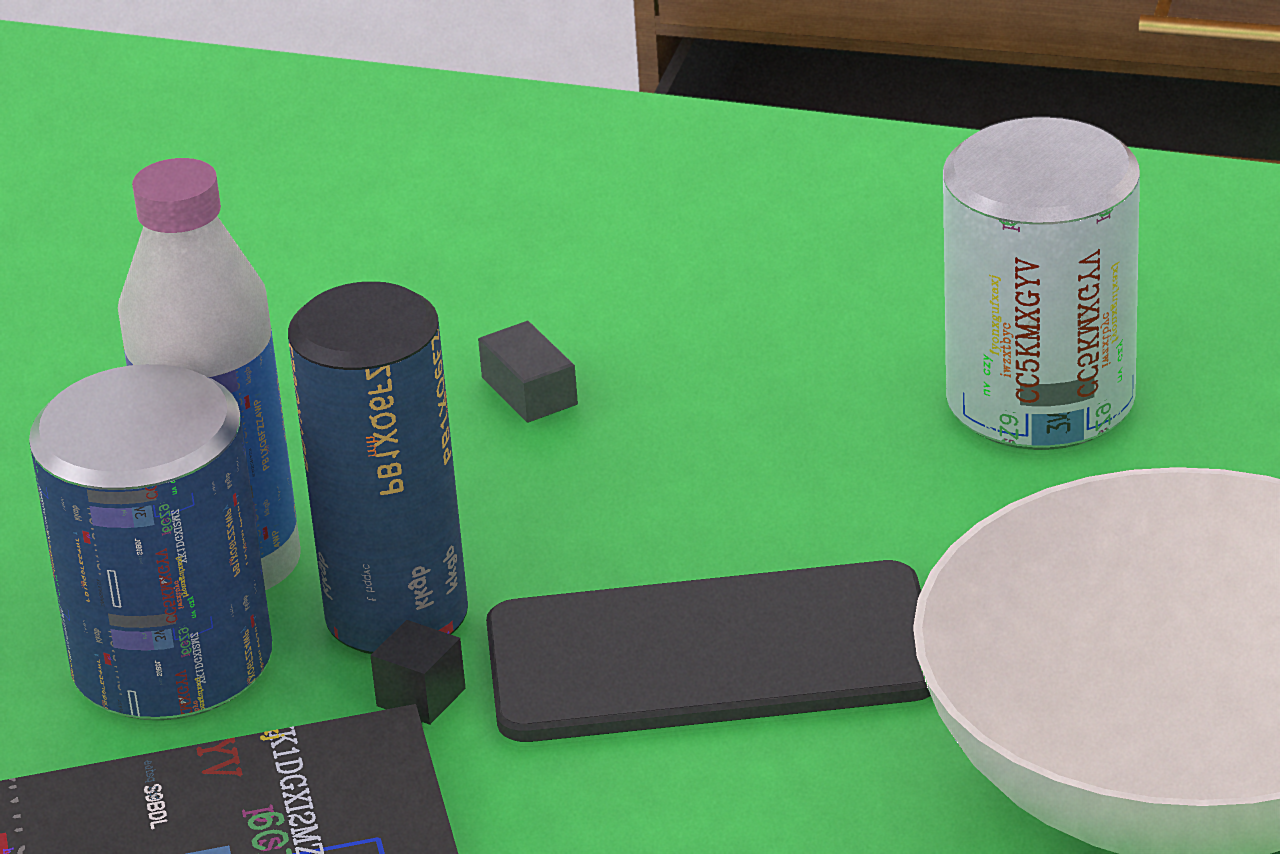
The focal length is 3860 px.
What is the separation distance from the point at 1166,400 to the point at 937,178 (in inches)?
7.60

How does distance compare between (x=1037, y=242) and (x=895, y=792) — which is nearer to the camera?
(x=895, y=792)

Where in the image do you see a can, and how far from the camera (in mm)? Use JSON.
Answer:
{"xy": [378, 461], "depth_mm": 1355}

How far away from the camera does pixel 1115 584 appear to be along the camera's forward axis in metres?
1.37

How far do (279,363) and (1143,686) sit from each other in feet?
1.33

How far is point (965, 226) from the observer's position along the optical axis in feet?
4.75

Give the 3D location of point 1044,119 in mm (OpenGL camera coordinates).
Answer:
(155, 118, -1483)

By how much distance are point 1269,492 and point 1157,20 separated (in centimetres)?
93.4

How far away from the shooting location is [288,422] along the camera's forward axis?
1539 millimetres

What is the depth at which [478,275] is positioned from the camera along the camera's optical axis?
5.316ft

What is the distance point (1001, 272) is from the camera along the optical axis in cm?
144.7

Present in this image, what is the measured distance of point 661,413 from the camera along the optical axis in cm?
152.9

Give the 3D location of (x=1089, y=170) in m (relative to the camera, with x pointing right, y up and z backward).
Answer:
(0.169, 0.096, -1.450)

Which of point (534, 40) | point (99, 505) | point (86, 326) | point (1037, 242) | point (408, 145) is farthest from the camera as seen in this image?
point (534, 40)

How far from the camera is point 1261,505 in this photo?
1364mm

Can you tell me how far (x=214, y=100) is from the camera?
175.5 centimetres

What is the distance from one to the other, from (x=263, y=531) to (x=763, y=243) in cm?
29.7

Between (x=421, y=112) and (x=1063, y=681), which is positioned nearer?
(x=1063, y=681)
